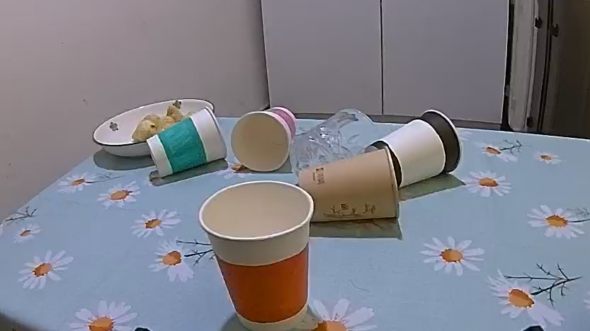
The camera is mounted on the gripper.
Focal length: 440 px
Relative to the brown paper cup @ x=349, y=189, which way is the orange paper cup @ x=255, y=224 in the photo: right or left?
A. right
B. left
B.
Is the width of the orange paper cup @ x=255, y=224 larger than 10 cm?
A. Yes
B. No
B.
